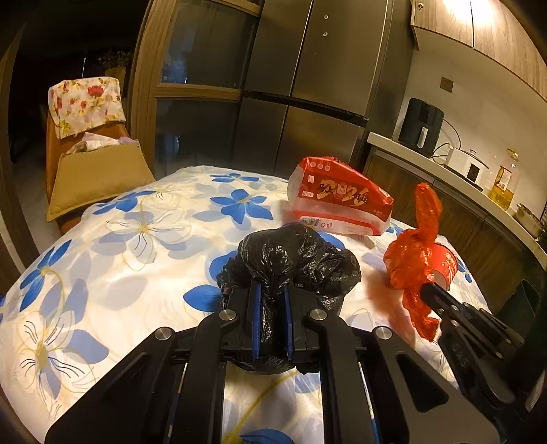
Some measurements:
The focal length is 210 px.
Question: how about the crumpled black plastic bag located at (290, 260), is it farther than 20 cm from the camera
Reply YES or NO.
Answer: NO

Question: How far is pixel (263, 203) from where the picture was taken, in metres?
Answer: Maybe 0.343 m.

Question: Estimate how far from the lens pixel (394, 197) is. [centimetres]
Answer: Roughly 81.6 cm.

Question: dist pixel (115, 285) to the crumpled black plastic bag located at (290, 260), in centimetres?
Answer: Close to 15.3 cm.

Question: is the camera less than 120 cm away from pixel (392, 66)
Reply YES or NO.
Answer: YES

